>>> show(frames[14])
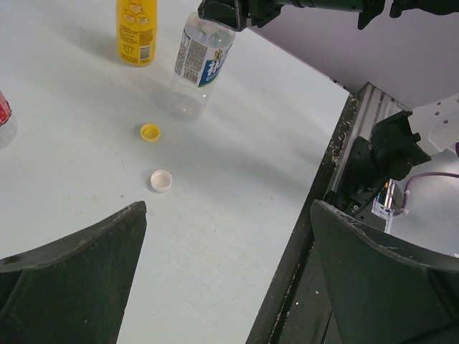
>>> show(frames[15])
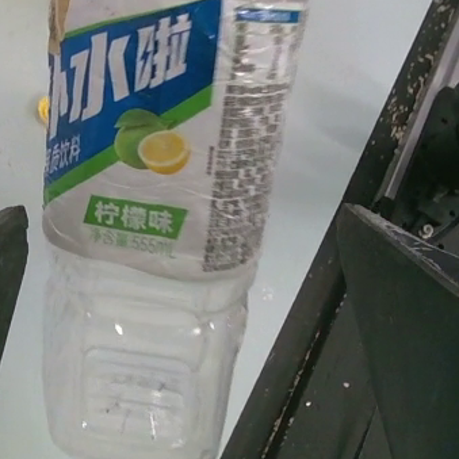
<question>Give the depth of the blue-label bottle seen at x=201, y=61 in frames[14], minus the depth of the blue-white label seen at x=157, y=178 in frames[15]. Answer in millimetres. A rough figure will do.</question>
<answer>244</answer>
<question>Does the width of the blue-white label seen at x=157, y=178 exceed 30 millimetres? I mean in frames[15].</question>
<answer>yep</answer>
